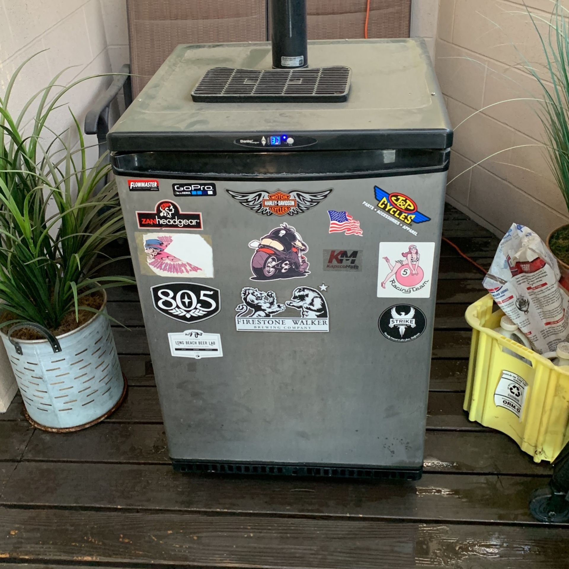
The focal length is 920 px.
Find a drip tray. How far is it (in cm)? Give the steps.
Pixel: (273, 86)
Edges: (192, 92), (348, 84)
Size in pixels = √((348 − 192)² + (92 − 84)²) = 156 px
Actual size ≈ 31.6 cm
Depth = focal length × actual size ÷ size in pixels = 920 × 31.6 ÷ 156 = 186.4 cm
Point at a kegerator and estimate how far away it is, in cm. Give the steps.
Pixel: (289, 254)
Edges: (268, 45), (299, 472)
Size in pixels = √((299 − 268)² + (472 − 45)²) = 428 px
Actual size ≈ 85.0 cm
Depth = focal length × actual size ÷ size in pixels = 920 × 85.0 ÷ 428 = 182.7 cm
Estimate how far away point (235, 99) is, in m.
1.81
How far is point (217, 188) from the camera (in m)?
1.73
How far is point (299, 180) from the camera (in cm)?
171.2
